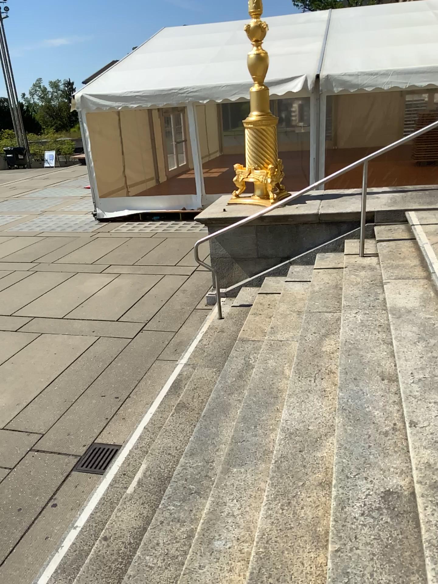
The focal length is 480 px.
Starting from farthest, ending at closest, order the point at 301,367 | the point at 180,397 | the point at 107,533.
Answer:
the point at 180,397 → the point at 301,367 → the point at 107,533

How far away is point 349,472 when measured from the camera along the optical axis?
6.87 feet

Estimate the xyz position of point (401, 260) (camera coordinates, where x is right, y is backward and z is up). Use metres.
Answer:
(1.66, -4.38, 0.23)

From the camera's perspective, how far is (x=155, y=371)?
449cm

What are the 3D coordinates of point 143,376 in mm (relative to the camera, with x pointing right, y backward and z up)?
(-686, -4477, -839)

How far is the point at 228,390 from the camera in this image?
361 centimetres

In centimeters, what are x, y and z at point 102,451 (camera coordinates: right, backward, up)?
(-85, -357, -123)

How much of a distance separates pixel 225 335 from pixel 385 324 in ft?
6.03

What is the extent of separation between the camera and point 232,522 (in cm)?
224

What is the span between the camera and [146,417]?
373 cm

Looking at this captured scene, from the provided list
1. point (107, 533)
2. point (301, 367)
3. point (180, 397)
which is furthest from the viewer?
point (180, 397)

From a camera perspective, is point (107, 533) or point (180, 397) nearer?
point (107, 533)

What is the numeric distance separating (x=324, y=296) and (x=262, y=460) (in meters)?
2.15

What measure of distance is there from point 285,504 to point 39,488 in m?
1.97

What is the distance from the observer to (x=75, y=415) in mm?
4074

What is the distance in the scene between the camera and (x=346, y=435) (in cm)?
234

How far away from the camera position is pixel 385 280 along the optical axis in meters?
3.96

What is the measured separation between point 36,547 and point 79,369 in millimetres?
2091

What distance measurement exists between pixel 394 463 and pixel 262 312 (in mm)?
2828

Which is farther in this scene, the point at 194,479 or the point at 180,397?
the point at 180,397

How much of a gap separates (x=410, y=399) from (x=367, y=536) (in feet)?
2.60

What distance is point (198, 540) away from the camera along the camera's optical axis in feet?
7.22
